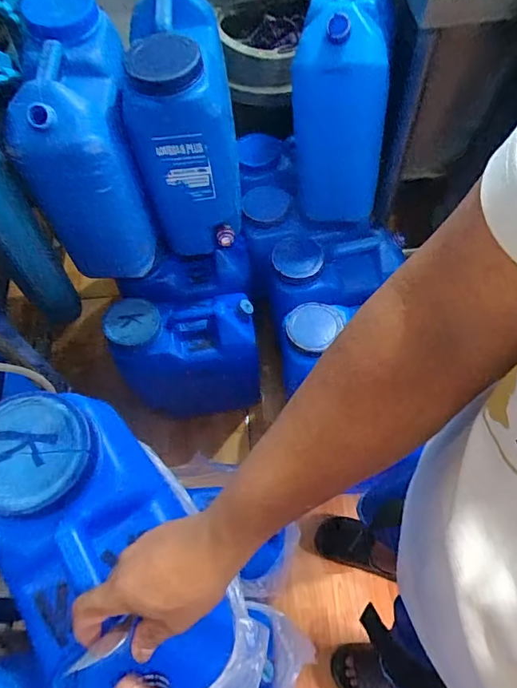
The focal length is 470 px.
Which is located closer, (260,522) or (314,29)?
(260,522)

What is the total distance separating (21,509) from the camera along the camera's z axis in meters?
0.411

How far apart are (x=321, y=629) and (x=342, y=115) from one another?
1127 millimetres

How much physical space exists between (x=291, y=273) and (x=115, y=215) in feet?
1.316

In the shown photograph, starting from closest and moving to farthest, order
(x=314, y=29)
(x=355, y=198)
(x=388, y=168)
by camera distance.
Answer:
(x=314, y=29) < (x=388, y=168) < (x=355, y=198)

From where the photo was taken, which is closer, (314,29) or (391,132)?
(314,29)

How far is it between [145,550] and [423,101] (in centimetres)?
93.4

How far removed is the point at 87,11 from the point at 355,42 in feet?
1.471

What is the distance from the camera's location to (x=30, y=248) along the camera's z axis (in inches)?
37.87

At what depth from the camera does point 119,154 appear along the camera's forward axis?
78.9 centimetres

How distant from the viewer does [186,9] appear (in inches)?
33.37

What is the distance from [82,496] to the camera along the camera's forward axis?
0.437 metres

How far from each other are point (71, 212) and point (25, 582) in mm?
678

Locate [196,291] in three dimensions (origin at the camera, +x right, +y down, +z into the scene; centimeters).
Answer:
(-15.2, -12.9, 115.4)

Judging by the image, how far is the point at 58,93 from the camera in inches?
27.80

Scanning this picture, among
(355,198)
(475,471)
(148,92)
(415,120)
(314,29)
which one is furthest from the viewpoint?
(355,198)

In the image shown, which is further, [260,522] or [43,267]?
[43,267]

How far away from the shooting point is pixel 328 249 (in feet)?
3.604

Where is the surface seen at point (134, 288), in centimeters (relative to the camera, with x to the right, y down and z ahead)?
(-29.8, -13.3, 112.3)

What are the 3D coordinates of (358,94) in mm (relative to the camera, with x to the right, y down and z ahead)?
(187, -467, 883)

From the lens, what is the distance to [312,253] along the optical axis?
110.4 cm

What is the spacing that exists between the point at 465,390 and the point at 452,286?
2.85 inches

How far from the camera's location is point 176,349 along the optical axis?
1034mm
